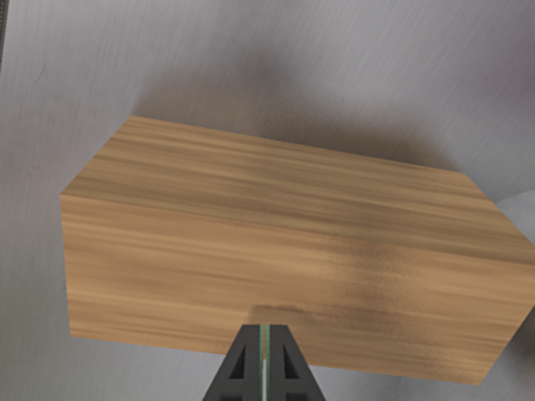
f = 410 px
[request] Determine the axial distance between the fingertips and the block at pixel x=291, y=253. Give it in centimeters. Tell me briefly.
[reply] Roughly 1.3 centimetres ahead of the tips.
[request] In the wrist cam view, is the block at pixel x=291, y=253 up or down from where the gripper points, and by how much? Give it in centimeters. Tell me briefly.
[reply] 1.8 centimetres up in the wrist view.
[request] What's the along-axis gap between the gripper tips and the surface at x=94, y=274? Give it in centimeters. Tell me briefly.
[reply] About 1.3 centimetres.
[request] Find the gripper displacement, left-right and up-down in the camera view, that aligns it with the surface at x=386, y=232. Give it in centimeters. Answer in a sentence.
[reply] That's 3.4 centimetres to the right and 2.0 centimetres up.
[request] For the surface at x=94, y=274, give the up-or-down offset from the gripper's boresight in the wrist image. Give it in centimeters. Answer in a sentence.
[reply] Shift 1.1 centimetres up to line up.
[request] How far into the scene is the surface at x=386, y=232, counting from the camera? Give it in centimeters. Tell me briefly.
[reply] About 11.3 centimetres from the camera.
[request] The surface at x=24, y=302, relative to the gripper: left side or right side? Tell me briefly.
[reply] Easy: left.
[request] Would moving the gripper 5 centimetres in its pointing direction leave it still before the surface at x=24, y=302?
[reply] Yes.
